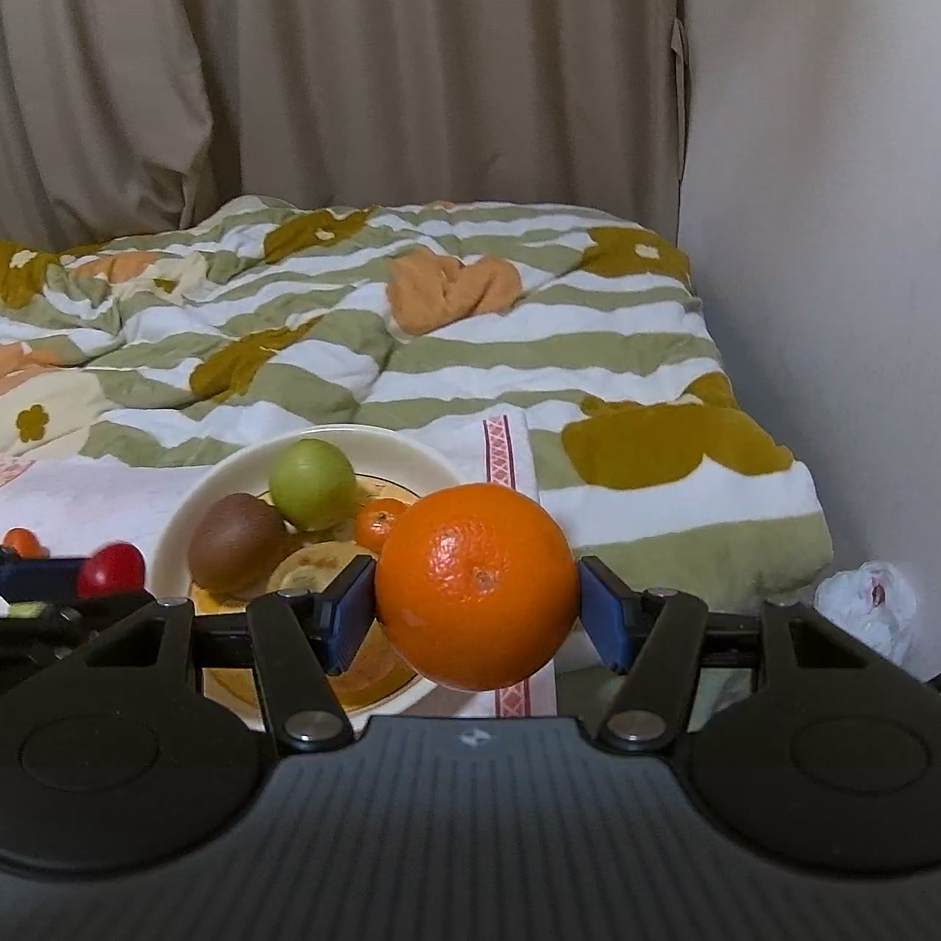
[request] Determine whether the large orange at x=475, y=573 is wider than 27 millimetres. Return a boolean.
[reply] true
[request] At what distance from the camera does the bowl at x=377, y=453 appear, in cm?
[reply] 34.6 centimetres
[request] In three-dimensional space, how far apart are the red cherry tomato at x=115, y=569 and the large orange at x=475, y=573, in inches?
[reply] 6.1 inches
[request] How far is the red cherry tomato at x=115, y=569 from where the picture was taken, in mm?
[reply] 178 millimetres
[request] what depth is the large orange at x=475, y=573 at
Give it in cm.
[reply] 11.8 centimetres
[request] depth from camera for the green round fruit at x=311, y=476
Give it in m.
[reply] 0.297 metres
